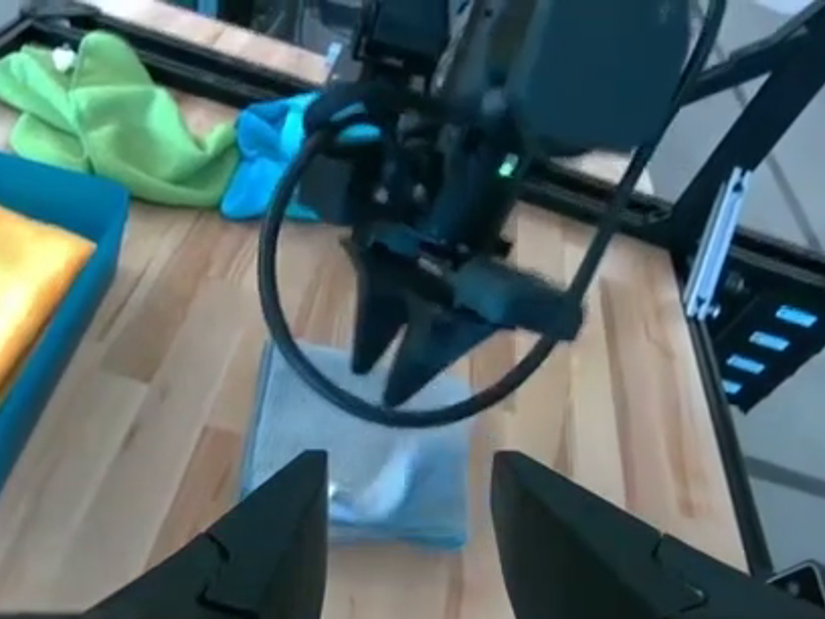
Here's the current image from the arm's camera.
Project the fingertip-to-grey towel @ (356, 466) vector onto the approach axis: how long is it in meters? 0.288 m
The grey towel @ (356, 466) sits on which side of the fingers, left or right? left
